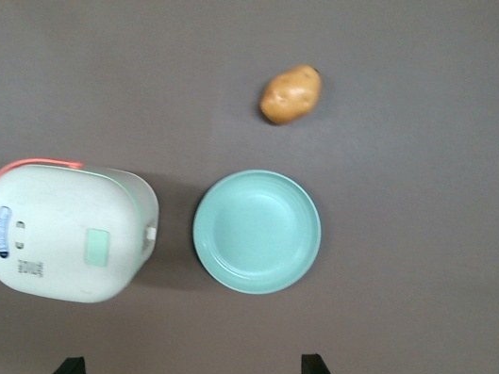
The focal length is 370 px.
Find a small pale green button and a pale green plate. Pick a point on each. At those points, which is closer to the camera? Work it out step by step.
Small pale green button: at (97, 239), depth ~ 42.4 cm
Pale green plate: at (257, 228), depth ~ 59.3 cm
Compare the depths: 42.4 < 59.3
Answer: small pale green button
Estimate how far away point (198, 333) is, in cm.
63.8
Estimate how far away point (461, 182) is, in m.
0.566
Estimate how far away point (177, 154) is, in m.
0.585
